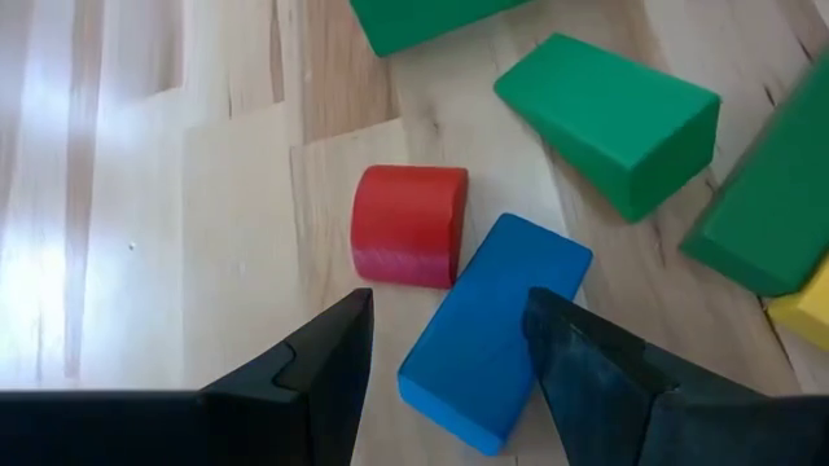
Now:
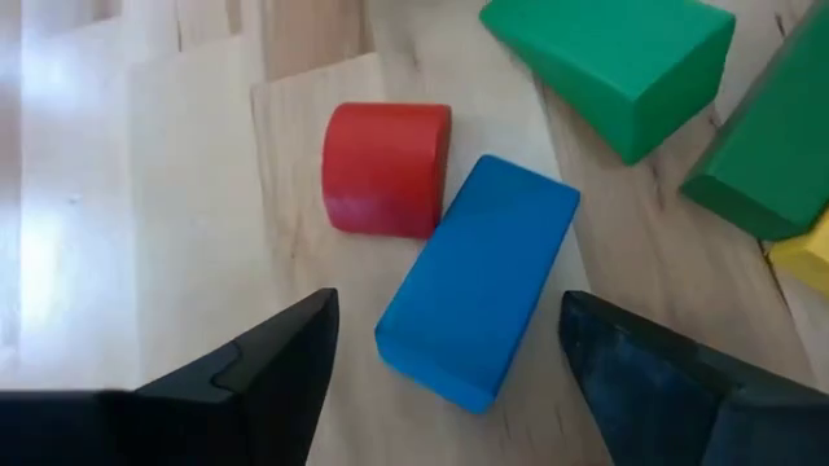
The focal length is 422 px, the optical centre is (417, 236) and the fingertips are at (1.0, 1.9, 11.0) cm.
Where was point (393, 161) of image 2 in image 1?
[415, 218]
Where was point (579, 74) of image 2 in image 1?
[582, 143]
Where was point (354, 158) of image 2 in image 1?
[380, 215]
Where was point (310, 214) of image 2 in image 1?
[339, 264]
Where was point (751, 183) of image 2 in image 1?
[744, 243]
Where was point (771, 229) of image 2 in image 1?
[766, 287]
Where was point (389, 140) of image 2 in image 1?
[411, 200]
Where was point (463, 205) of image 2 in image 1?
[483, 258]
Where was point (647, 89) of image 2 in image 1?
[641, 160]
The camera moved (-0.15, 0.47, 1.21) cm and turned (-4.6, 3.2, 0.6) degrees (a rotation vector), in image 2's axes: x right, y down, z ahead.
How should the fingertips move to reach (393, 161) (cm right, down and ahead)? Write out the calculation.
Match in image 1: (415, 218)
Lens distortion: small
With the camera's turn undone = (415, 218) rotated by (4.6, -3.2, -0.6) degrees = (391, 184)
Disparity in y = 184 − 161 = 23 px
Pixels from centre = 184 − 236 = -52 px
Depth = (focal length × move down − pixels from centre × move ahead) / disparity = (422 × 0.47 − (-52) × 1.21) / 23 = (198.34 − (-62.92)) / 23 = 261.26 / 23 = 11.4 cm
Right of the camera = (x − centre x) × depth / focal length = (393 − 417) × 11.4 / 422 = -0.6 cm
Down from the camera = (y − centre y) × depth / focal length = (161 − 236) × 11.4 / 422 = -2.0 cm
Offset = (right, down, depth) − fingertips = (-0.6, -2.0, 11.4) − (1.0, 1.9, 11.0) = (-1.6, -3.9, 0.4) cm
Between the fingers? no
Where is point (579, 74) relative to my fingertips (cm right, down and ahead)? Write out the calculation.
Match in image 1: (582, 143)
Lens distortion: small
With the camera's turn undone = (582, 143) rotated by (4.6, -3.2, -0.6) degrees = (557, 107)
Disparity in y = 107 − 74 = 33 px
Pixels from centre = 107 − 236 = -129 px
Depth = (focal length × move down − pixels from centre × move ahead) / disparity = (422 × 0.47 − (-129) × 1.21) / 33 = (198.34 − (-156.09)) / 33 = 354.43 / 33 = 10.7 cm
Right of the camera = (x − centre x) × depth / focal length = (579 − 417) × 10.7 / 422 = 4.1 cm
Down from the camera = (y − centre y) × depth / focal length = (74 − 236) × 10.7 / 422 = -4.1 cm
Offset = (right, down, depth) − fingertips = (4.1, -4.1, 10.7) − (1.0, 1.9, 11.0) = (3.1, -6.0, -0.3) cm
Between the fingers? no
